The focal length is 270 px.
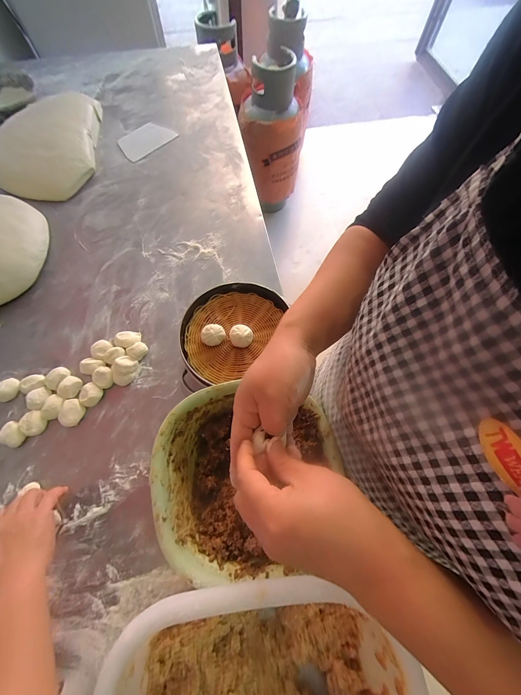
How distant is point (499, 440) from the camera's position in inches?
5.75

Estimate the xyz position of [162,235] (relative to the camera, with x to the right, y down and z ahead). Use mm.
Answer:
(-219, -250, 610)

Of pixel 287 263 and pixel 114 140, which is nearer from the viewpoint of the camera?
pixel 114 140

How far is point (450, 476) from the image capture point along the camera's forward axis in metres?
0.168

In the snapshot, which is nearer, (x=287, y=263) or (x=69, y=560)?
(x=69, y=560)

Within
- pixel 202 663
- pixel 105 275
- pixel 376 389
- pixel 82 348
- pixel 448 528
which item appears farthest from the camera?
pixel 105 275

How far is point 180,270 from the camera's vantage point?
573 millimetres

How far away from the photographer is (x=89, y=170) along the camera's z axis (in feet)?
2.249

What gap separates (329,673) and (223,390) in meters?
0.349

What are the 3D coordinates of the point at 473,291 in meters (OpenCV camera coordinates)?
(0.117, -0.030, 0.150)

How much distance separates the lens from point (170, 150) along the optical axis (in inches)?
28.63

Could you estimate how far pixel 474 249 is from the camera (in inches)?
5.84

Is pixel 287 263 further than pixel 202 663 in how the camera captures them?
Yes

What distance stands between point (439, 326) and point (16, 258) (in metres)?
0.722

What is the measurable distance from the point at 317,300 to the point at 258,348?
0.180m

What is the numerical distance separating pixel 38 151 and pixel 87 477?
0.798 meters

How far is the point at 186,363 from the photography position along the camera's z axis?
0.429 metres

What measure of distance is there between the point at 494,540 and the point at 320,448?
0.746 ft

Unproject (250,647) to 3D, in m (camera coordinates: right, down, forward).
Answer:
(-0.011, 0.352, 0.322)

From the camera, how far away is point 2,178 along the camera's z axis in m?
0.635

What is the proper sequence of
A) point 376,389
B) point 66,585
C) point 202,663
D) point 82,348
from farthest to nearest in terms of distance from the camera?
point 82,348, point 66,585, point 202,663, point 376,389

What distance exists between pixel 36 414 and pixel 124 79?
106.6 cm

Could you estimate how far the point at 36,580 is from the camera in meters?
0.299
